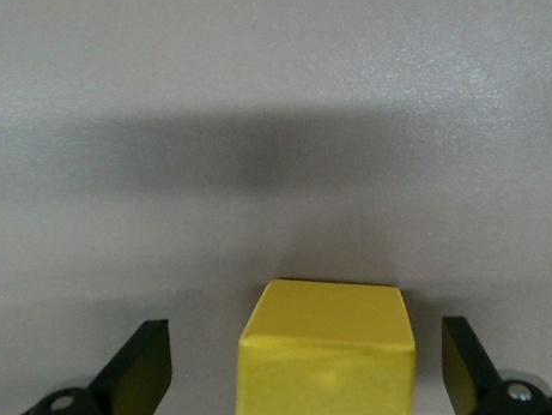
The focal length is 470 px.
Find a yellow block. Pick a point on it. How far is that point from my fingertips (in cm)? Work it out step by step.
Where the fingertips would meet: pixel (306, 326), depth ≈ 16.4 cm
Yellow block: pixel (327, 350), depth ≈ 12.8 cm
Ahead = object depth - fingertip depth = 12.8 - 16.4 = -3.6 cm
Right of the fingertips ≈ 0.8 cm
Down from the fingertips ≈ -0.7 cm
Total distance = sqrt(ahead^2 + right^2 + down^2) = sqrt((-3.6)^2 + 0.8^2 + (-0.7)^2) = 3.8 cm
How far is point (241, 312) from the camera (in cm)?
17.4
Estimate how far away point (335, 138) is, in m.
0.168
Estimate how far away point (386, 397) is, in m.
0.127
